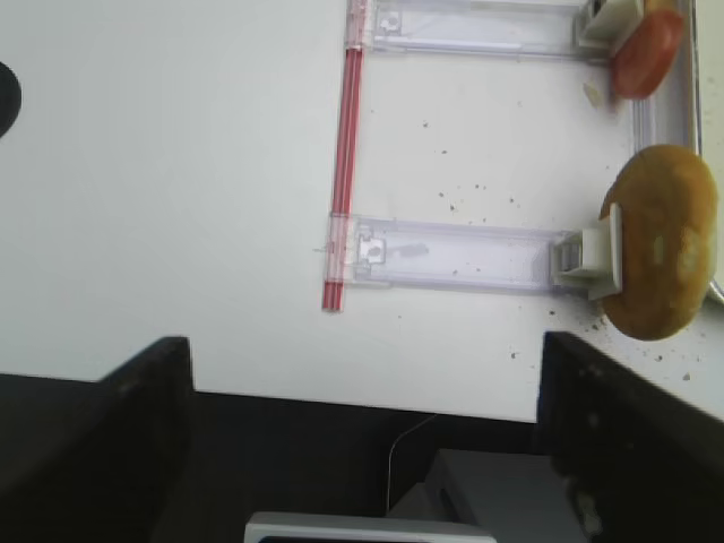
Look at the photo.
Q1. How far across, left or right, is the tomato slice from the jaws? Use a full sentence.
A1. In the left-right direction, the tomato slice is displaced from the claw by 139 mm to the right.

Q2. In the tool frame, what's the up-or-down component of the offset to the tomato slice from the tool axis? Use a full sentence.
A2. In the gripper frame, the vertical correction needed to align with the tomato slice is 53 mm up.

Q3. From the fingertips, how far forward (along the gripper axis) is the tomato slice? Use a full sentence.
A3. The approach depth from the fingertips to the tomato slice is about 187 mm.

